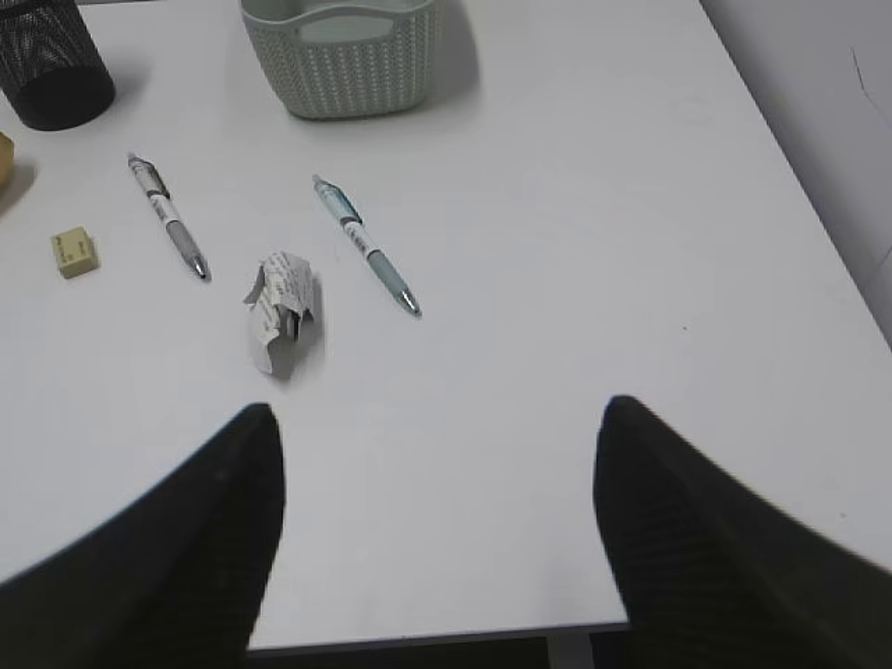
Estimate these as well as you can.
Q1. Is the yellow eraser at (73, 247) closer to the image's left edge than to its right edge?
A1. yes

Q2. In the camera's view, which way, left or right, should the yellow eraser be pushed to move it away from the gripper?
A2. left

